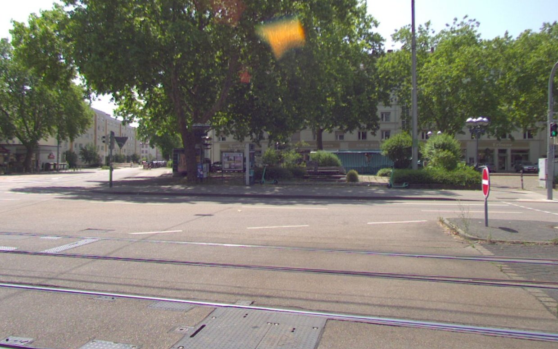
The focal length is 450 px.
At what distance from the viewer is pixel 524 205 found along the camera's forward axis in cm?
1626

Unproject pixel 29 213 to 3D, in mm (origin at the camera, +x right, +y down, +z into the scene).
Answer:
(-7074, 1073, 12558)

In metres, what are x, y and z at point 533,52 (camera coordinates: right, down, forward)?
(27.12, -12.69, 48.47)

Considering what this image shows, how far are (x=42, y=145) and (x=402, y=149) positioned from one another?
2488 inches

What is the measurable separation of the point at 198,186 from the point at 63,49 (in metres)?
11.9

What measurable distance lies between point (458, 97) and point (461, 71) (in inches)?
116

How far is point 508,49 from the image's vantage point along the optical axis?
2055 inches

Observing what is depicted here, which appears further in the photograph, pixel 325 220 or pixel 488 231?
pixel 325 220

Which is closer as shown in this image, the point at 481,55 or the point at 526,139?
the point at 481,55

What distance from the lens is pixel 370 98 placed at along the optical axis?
58.7 m

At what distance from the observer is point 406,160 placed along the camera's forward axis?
41825 mm

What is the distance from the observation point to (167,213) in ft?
41.9

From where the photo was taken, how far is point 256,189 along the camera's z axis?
75.8 ft

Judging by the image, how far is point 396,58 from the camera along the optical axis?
5213cm

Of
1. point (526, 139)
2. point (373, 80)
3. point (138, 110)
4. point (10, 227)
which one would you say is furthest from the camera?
point (526, 139)

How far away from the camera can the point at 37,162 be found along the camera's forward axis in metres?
74.3

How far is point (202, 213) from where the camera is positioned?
13205mm

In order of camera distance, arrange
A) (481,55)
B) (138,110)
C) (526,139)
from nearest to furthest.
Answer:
(481,55), (138,110), (526,139)

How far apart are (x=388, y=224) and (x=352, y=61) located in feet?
151

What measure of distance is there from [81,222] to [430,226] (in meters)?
8.04

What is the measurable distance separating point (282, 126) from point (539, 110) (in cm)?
4033

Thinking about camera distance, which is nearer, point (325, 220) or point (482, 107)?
point (325, 220)

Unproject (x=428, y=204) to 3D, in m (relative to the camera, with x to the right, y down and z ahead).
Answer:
(5.50, 1.05, 16.93)
